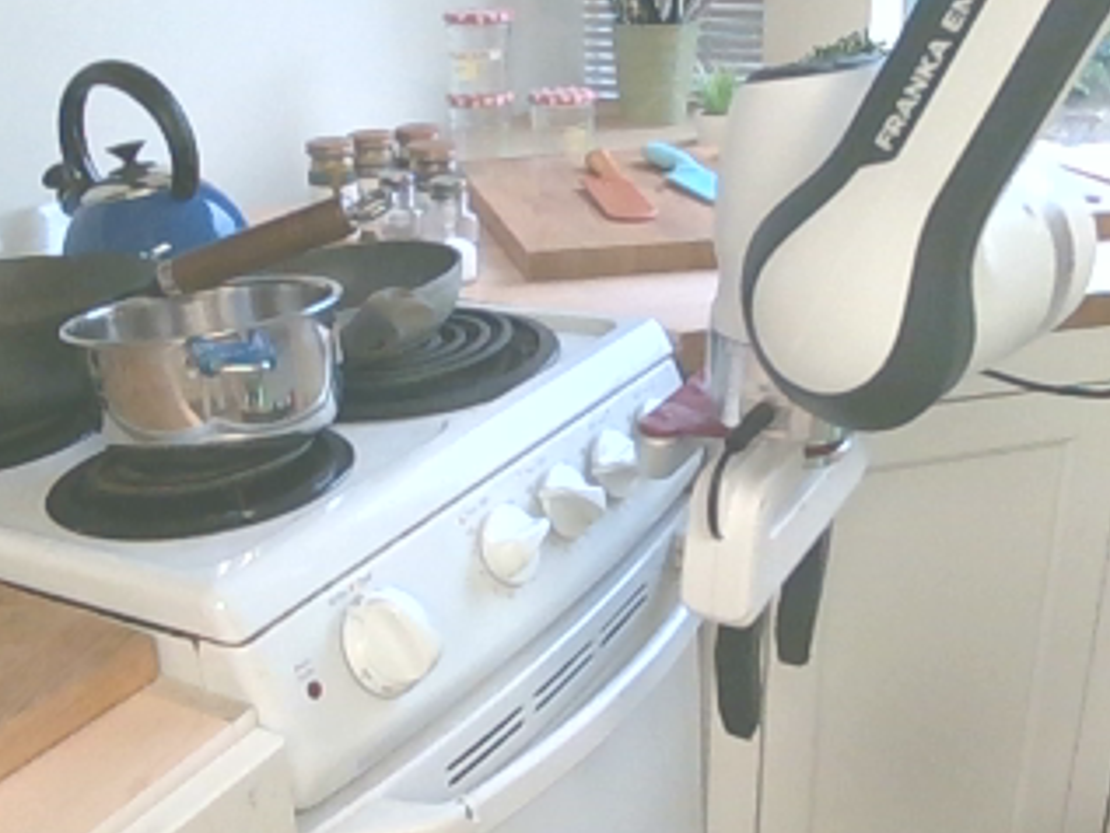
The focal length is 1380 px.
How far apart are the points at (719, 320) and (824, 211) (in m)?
0.153
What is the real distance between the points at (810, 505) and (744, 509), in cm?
9.1
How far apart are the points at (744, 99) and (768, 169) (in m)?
0.036
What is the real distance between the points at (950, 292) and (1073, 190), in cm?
12.5
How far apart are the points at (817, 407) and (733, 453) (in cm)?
8.2
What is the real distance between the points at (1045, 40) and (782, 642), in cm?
42.4
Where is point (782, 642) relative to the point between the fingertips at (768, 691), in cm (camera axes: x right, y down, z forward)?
1.4, -2.3, 3.1
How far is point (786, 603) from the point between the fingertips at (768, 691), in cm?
5.3
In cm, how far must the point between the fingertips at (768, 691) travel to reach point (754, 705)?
5.7
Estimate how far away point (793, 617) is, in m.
0.796
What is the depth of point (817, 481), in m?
0.716
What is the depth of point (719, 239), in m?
0.659
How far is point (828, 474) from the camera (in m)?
0.732
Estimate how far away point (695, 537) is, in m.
0.648
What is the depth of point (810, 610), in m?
0.789
